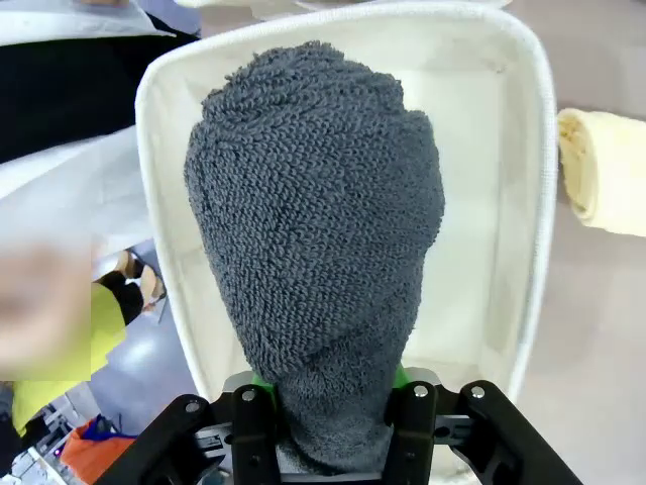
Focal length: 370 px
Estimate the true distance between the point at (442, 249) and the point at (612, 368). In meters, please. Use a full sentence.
A string stretched from the point at (442, 249) to the point at (612, 368) would measure 0.220 m.

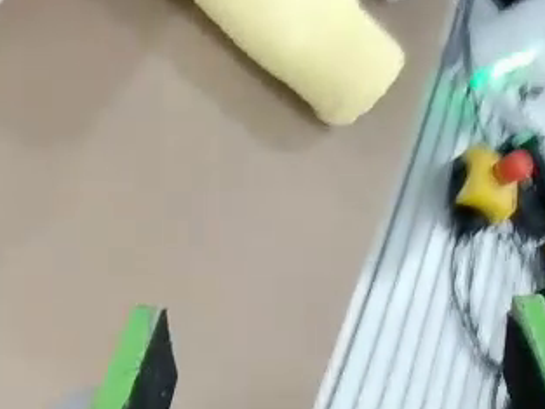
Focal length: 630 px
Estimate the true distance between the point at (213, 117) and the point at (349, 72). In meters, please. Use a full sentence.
A string stretched from the point at (213, 117) to the point at (349, 72) would measure 0.101 m.

